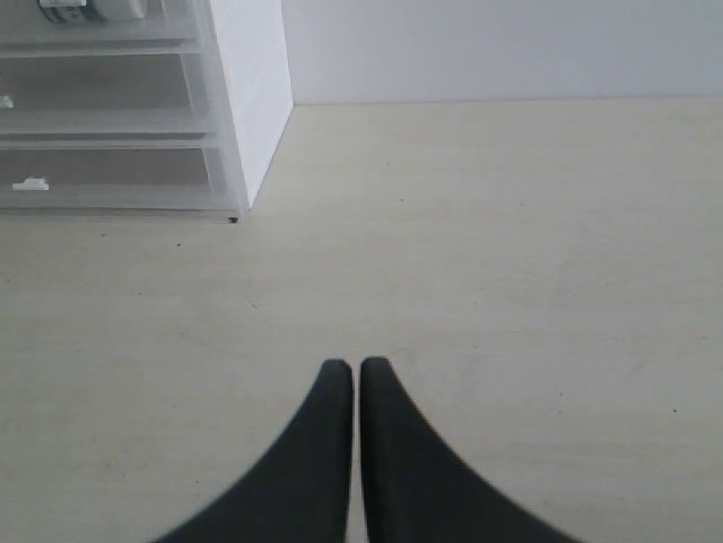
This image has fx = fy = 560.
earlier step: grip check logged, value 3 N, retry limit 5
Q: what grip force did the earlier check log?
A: The earlier check logged a grip force of 3 N.
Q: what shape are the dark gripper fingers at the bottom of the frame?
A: long tapered wedges
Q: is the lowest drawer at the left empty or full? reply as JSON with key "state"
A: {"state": "empty"}
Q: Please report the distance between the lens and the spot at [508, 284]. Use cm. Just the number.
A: 40.1
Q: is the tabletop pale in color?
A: yes, it's pale
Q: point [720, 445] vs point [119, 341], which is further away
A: point [119, 341]
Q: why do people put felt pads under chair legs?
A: Felt pads keep the chair legs from scratching the floor.
